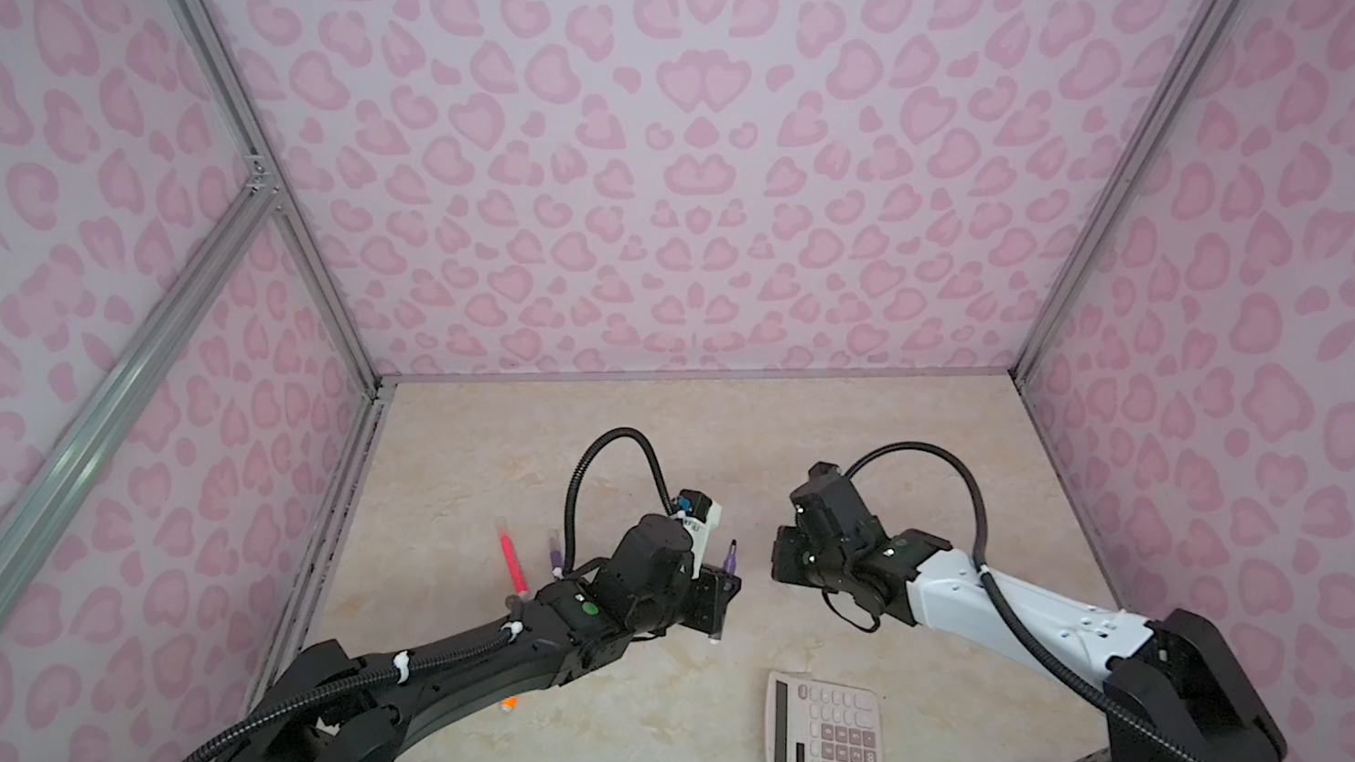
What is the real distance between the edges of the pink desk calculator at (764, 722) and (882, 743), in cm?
14.7
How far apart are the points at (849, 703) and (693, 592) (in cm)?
28.5
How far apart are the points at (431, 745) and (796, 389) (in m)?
0.795
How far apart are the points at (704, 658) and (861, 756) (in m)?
0.220
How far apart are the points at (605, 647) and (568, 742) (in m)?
0.306
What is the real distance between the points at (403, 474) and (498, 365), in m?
0.267
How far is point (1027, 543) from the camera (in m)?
1.014
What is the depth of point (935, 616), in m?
0.600
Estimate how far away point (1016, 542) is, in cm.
101.4
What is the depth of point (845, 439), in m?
1.145
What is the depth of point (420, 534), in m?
1.032
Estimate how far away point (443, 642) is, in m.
0.519
